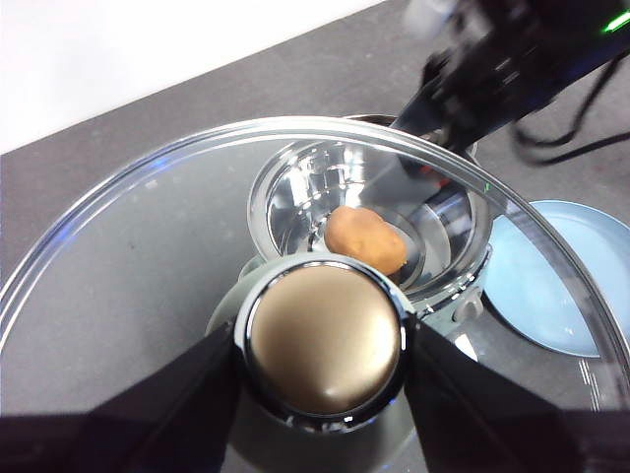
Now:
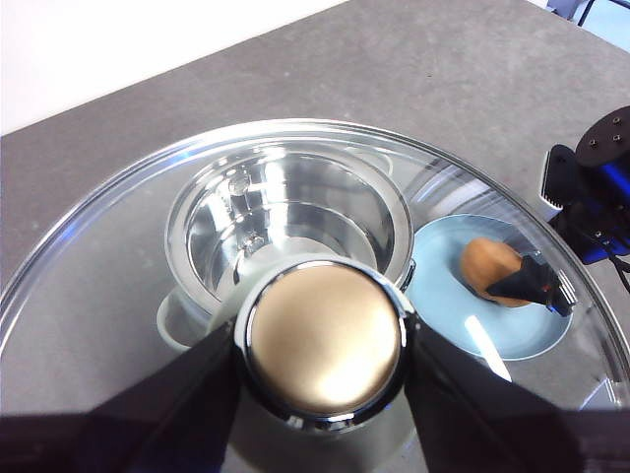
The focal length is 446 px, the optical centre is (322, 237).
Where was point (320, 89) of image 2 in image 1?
[401, 71]
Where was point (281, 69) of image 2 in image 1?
[363, 51]
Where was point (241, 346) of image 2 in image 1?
moved
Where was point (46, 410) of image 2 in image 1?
[134, 359]
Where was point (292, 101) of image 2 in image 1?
[373, 83]
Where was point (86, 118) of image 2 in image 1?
[178, 98]
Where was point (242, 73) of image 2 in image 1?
[324, 55]
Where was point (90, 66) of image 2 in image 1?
[184, 48]
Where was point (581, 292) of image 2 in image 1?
out of view
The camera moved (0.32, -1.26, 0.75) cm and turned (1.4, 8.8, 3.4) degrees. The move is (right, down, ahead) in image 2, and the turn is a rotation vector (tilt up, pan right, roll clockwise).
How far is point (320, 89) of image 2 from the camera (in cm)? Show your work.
Match in image 1: (401, 71)
Lens distortion: small
Corrected for the turn = (401, 71) rotated by (-1.4, -8.8, -3.4) degrees = (322, 83)
Parallax in y = 83 − 89 = -6 px, too small to triangulate
Estimated depth ≈ 77.2 cm
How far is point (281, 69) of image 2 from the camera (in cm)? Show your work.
Match in image 1: (363, 51)
Lens distortion: small
Corrected for the turn = (363, 51) rotated by (-1.4, -8.8, -3.4) degrees = (284, 64)
Parallax in y = 64 − 69 = -5 px, too small to triangulate
Estimated depth ≈ 80.2 cm
